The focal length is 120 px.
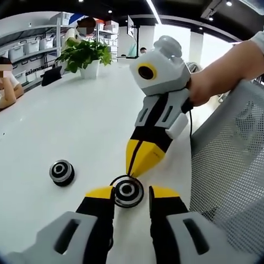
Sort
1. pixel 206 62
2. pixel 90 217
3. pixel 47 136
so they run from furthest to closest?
pixel 206 62 → pixel 47 136 → pixel 90 217

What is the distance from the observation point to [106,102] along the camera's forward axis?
0.381 m

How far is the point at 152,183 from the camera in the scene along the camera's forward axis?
0.162 metres

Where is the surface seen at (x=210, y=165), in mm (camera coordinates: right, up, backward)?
(143, -62, -171)

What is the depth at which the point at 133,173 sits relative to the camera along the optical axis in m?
0.129

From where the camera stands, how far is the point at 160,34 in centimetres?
358.2

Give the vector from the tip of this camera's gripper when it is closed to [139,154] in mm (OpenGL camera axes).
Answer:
(-1, 34, -19)

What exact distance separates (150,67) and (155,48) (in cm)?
3.1

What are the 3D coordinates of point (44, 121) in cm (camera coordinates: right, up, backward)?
(-27.3, 3.3, -28.9)

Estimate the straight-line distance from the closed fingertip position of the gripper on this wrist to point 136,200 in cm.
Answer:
2.7

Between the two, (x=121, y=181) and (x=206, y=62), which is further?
(x=206, y=62)

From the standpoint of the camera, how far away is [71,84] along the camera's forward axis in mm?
606

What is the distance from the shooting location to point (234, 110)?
0.521 feet

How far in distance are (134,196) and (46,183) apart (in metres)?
0.153

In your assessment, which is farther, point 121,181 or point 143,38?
point 143,38

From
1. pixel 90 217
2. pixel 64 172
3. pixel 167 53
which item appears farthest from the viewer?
pixel 64 172

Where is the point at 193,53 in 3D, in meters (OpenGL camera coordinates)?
(2.582, 3.391, -3.598)

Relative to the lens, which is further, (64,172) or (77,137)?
(77,137)

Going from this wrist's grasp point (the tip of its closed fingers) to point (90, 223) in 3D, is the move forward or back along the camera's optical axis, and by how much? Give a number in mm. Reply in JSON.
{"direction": "back", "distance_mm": 65}

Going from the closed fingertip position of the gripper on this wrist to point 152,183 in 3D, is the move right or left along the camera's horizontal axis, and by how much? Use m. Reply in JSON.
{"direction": "right", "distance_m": 0.021}

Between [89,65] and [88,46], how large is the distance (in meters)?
0.132

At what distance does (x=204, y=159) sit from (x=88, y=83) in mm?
651

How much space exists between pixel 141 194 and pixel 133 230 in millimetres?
52

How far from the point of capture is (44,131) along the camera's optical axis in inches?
9.90

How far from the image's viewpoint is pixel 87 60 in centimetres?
57.4

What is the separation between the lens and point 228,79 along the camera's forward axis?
0.154m

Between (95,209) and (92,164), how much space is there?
129 millimetres
